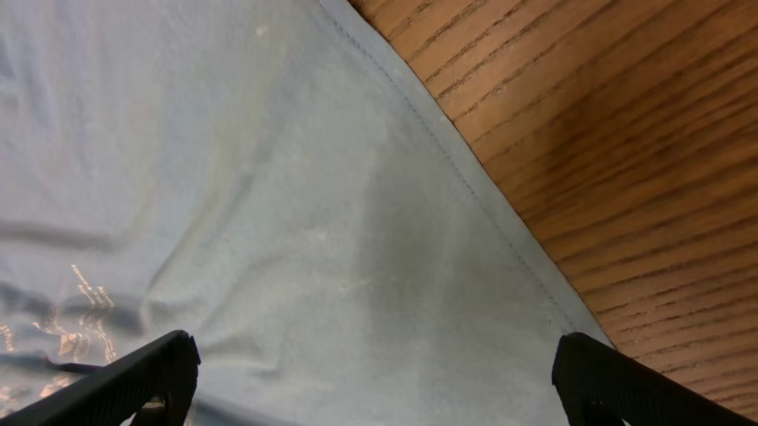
Operator question: is the grey cloth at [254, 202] on the right of the gripper? Answer yes or no. No.
Compute the depth of the grey cloth in camera coordinates. Report lengths in mm. 197mm.
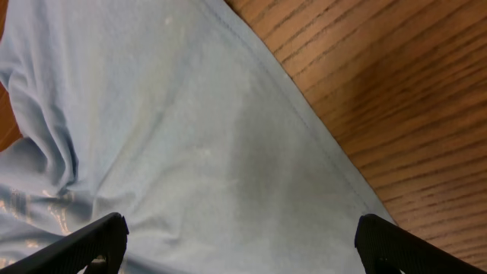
Operator question: is the grey cloth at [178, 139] on the right of the gripper? Answer yes or no. No.
Compute the depth of the grey cloth in camera coordinates. Report lengths in mm. 195mm.
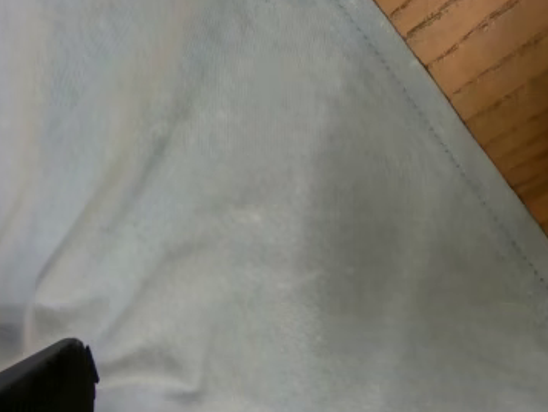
Operator question: is the grey cloth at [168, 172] on the right of the gripper? Answer yes or no. No.
Compute the depth of the grey cloth in camera coordinates. Report lengths in mm. 197mm.
